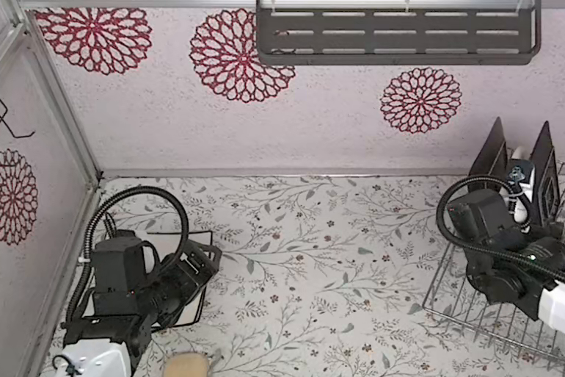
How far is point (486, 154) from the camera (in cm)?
97.8
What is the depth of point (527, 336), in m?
0.981
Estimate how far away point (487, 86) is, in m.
1.119
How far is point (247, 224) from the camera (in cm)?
114.6
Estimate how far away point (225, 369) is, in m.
0.944
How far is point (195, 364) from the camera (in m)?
0.911
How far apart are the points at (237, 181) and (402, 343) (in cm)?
52.1
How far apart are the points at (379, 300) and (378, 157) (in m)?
0.376
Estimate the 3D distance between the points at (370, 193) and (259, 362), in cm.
45.4
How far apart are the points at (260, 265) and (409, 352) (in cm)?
33.3
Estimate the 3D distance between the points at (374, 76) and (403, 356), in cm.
54.8
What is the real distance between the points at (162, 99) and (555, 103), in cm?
82.2
